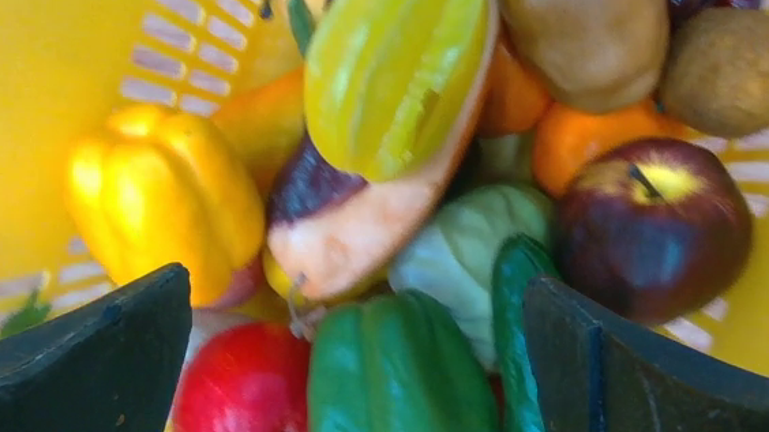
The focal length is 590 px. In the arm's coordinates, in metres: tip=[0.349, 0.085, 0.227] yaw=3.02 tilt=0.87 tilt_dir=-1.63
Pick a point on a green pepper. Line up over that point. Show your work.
Green pepper: at (402, 405)
Where the gripper would land: (388, 247)
Error right in the picture ≈ 0.008 m
Error up in the picture ≈ -0.054 m
Picture right, in the arm's axes = (cos(yaw), sin(yaw)) = (cos(3.02), sin(3.02)) = (-0.993, 0.121)
Picture up, in the arm's axes = (-sin(yaw), cos(yaw)) = (-0.121, -0.993)
Move = error right × picture right + error up × picture up = 0.008 × (-0.993, 0.121) + (-0.054) × (-0.121, -0.993) = (-0.001, 0.055) m
Target = tip + move = (0.349, 0.085) + (-0.001, 0.055) = (0.348, 0.140) m
Distance to move = √((-0.001)² + 0.055²) = 0.055 m
Lined up already (within 0.02 m)? 0.055 ≥ 0.02, so no
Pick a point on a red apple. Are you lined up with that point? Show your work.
Red apple: at (655, 218)
Where the gripper would land: (388, 247)
Error right in the picture ≈ 0.098 m
Error up in the picture ≈ 0.013 m
Picture right, in the arm's axes = (cos(yaw), sin(yaw)) = (cos(3.02), sin(3.02)) = (-0.993, 0.121)
Picture up, in the arm's axes = (-sin(yaw), cos(yaw)) = (-0.121, -0.993)
Move = error right × picture right + error up × picture up = 0.098 × (-0.993, 0.121) + 0.013 × (-0.121, -0.993) = (-0.099, -0.001) m
Target = tip + move = (0.349, 0.085) + (-0.099, -0.001) = (0.250, 0.084) m
Distance to move = √((-0.099)² + (-0.001)²) = 0.099 m
Lined up (within 0.02 m)? 0.099 ≥ 0.02, so no
